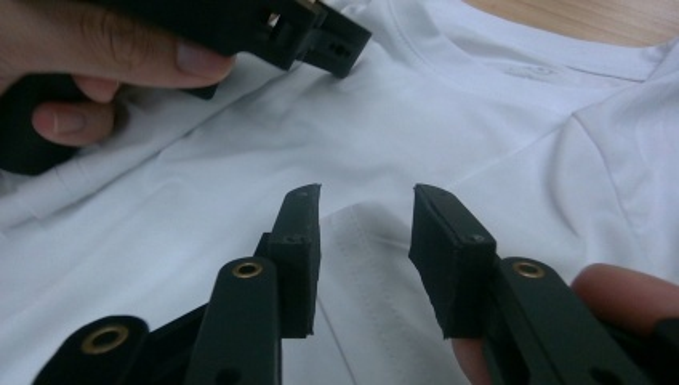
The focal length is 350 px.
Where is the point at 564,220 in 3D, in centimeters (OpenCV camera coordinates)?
(8.1, 1.0, 12.5)

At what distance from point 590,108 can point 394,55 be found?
94 millimetres

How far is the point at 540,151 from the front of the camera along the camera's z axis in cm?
14.7

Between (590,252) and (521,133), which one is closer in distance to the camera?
(590,252)

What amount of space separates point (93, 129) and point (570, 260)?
187mm

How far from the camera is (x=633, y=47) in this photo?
0.183 meters

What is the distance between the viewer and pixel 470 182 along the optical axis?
14.1 centimetres

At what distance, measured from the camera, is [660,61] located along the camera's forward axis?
0.177 metres

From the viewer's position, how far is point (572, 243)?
11.8 centimetres

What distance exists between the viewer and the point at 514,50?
17.5 cm

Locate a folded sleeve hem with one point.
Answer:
[359, 241]

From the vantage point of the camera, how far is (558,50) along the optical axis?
0.598 feet

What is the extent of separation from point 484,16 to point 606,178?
0.115 m

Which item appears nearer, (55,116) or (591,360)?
(591,360)

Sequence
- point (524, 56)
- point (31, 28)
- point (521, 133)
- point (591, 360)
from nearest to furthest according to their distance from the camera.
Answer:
point (591, 360) < point (31, 28) < point (521, 133) < point (524, 56)

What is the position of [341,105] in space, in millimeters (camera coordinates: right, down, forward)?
(1, -38, 151)

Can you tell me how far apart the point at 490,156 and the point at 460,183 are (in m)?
0.020

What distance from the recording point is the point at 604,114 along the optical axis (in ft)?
0.515
